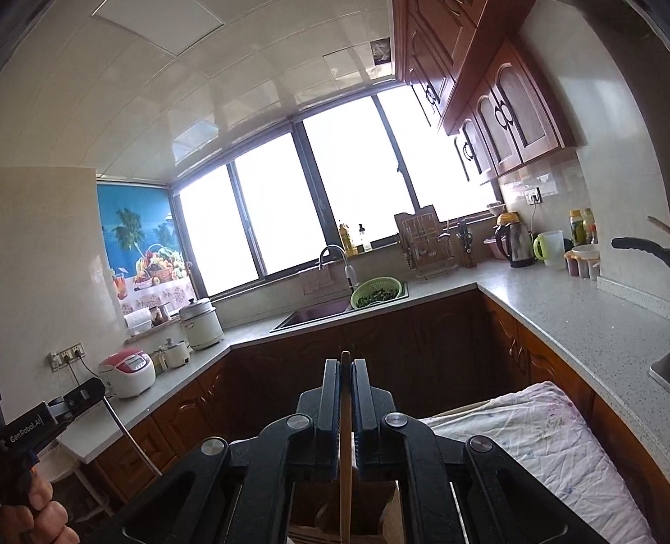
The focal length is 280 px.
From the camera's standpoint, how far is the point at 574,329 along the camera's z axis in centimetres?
48.1

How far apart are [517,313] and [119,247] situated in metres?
2.36

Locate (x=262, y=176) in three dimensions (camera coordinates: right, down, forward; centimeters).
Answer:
(-60.2, -80.4, 218.2)

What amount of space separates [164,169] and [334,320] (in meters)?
1.99

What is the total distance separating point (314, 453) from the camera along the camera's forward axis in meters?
0.07

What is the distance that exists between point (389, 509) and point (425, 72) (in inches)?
69.10

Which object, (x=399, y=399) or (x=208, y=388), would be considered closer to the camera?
(x=208, y=388)

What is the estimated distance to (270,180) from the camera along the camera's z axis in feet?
7.12

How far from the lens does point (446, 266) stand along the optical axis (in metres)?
1.59

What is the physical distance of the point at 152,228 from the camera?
1996mm

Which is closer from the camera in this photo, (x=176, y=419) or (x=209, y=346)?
(x=176, y=419)

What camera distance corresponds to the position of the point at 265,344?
1.49m

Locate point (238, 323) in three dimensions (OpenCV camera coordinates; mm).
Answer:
(-805, 415, 2190)

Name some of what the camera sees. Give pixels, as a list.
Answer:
- wooden utensil [345, 473]

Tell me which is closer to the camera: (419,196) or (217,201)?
(419,196)

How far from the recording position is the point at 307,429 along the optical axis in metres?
0.07

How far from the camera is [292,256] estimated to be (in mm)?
2216

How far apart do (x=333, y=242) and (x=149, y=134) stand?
1.59m
